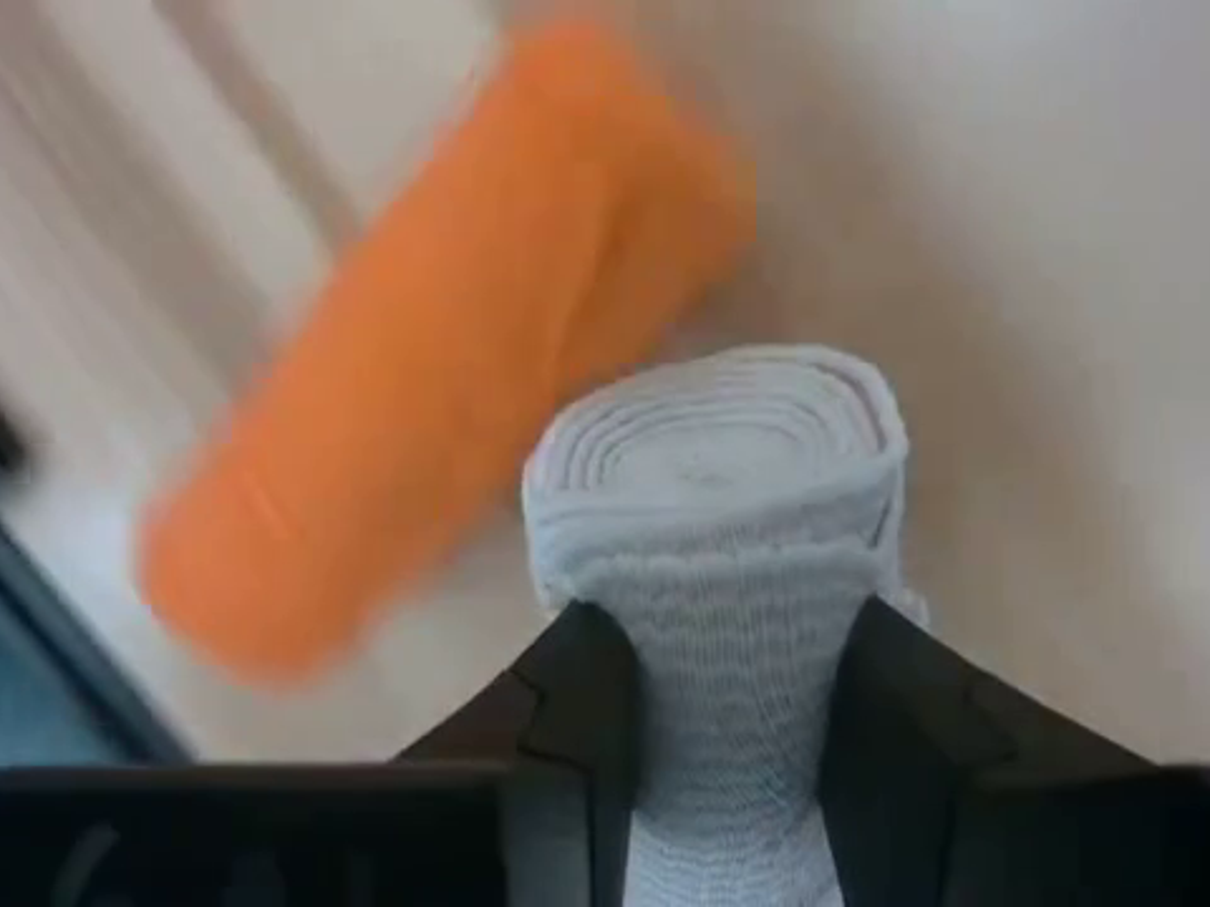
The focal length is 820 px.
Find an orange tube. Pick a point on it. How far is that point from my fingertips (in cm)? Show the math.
Where the fingertips would meet: at (717, 600), depth ~ 10.9 cm
Orange tube: at (434, 379), depth ~ 10.6 cm
Ahead = object depth - fingertip depth = 10.6 - 10.9 = -0.3 cm
Right of the fingertips ~ -3.7 cm
Down from the fingertips ~ -2.9 cm
Distance = sqrt(ahead**2 + right**2 + down**2) = sqrt((-0.3)**2 + (-3.7)**2 + (-2.9)**2) = 4.7 cm
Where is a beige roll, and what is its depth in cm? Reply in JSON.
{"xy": [714, 507], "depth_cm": 8.5}
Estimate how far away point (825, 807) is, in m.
0.09
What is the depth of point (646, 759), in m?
0.09
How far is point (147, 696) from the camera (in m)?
0.17
